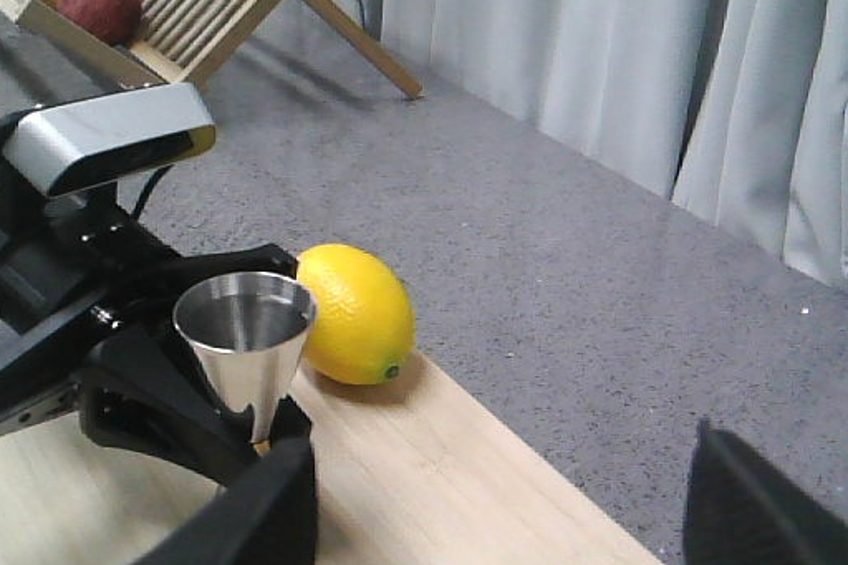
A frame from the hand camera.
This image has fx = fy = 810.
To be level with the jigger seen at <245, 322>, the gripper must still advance 17 centimeters.
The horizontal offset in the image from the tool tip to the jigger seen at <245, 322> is 10 centimeters to the left.
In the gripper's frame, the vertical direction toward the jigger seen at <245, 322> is down.
